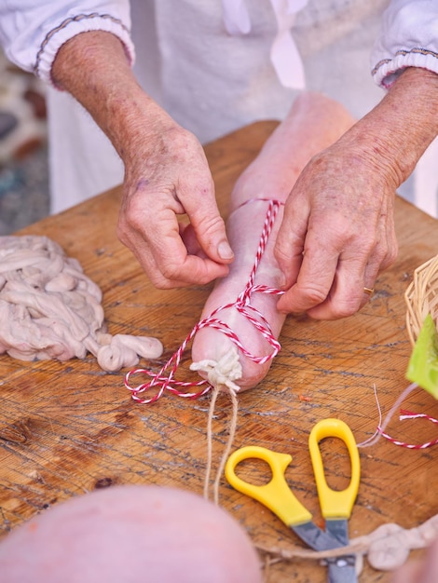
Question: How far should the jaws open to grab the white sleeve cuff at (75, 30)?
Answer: about 8.8 cm

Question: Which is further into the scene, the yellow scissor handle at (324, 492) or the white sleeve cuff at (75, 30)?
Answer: the white sleeve cuff

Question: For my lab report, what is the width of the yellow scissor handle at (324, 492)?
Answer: about 3.5 cm

